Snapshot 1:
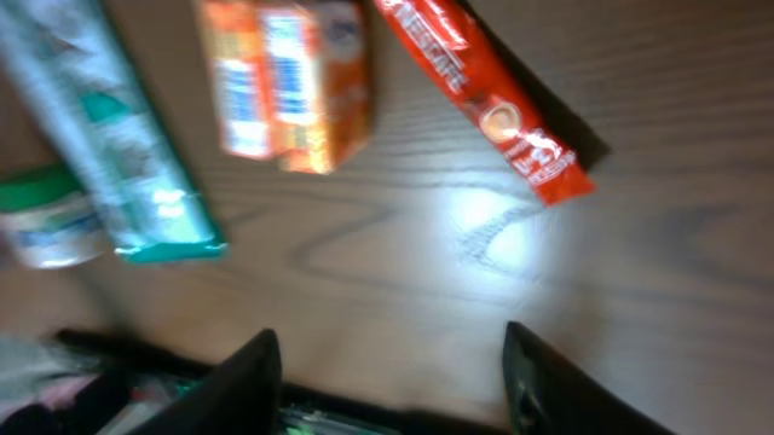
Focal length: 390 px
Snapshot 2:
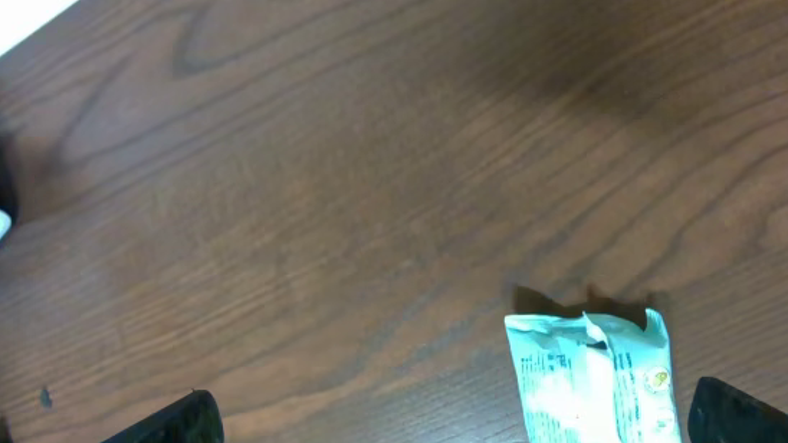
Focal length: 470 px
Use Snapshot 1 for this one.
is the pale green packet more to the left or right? left
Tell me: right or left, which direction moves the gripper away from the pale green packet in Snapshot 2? left
